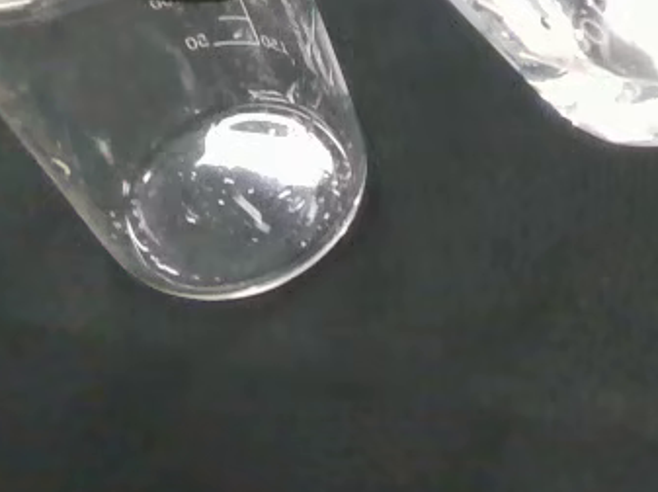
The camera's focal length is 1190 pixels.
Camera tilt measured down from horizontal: 54°
